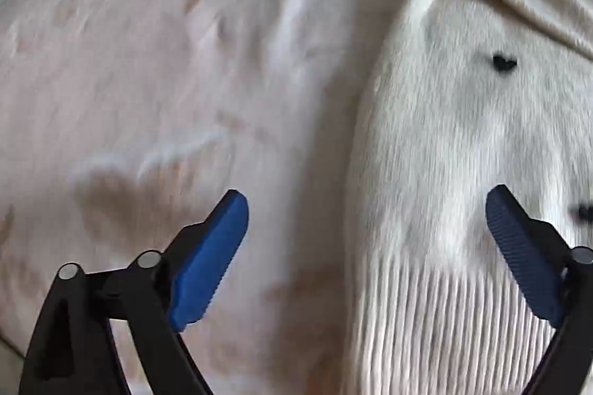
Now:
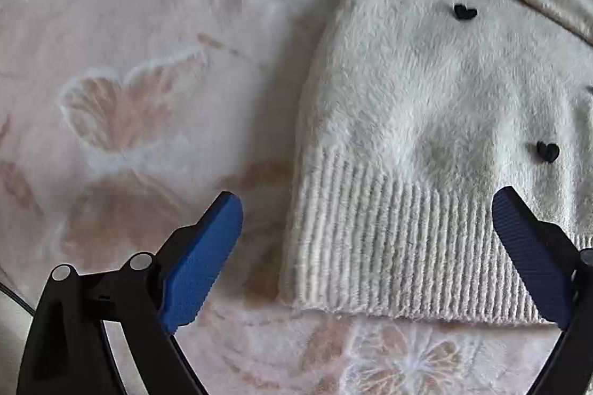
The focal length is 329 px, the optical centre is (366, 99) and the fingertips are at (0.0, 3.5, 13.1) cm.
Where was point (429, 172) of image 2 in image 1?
[481, 258]
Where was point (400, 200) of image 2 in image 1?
[456, 295]
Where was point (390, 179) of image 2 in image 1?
[446, 277]
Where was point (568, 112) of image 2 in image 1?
out of view
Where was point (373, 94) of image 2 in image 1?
[423, 184]
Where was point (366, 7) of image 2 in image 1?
[404, 69]
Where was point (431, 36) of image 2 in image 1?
[474, 98]
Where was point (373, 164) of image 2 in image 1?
[428, 265]
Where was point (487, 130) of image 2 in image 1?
[534, 203]
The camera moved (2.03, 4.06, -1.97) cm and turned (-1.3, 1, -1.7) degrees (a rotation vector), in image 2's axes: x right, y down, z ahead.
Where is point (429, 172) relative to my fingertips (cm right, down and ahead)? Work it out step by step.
Match in image 1: (481, 258)
Lens distortion: too large to triangulate
Estimated depth ≈ 16.3 cm
Right of the camera = (x − centre x) × depth / focal length = (429 − 366) × 16.3 / 329 = 3.1 cm
Down from the camera = (y − centre y) × depth / focal length = (172 − 99) × 16.3 / 329 = 3.6 cm
From the fingertips = (right, down, depth) − fingertips = (3.1, 3.6, 16.3) − (0.0, 3.5, 13.1) = (3.1, 0.1, 3.2) cm
Between the fingers? no
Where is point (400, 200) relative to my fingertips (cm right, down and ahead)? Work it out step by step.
Match in image 1: (456, 295)
Lens distortion: too large to triangulate
Estimated depth ≈ 14.9 cm
Right of the camera = (x − centre x) × depth / focal length = (400 − 366) × 14.9 / 329 = 1.5 cm
Down from the camera = (y − centre y) × depth / focal length = (200 − 99) × 14.9 / 329 = 4.6 cm
From the fingertips = (right, down, depth) − fingertips = (1.5, 4.6, 14.9) − (0.0, 3.5, 13.1) = (1.5, 1.1, 1.8) cm
Between the fingers? maybe
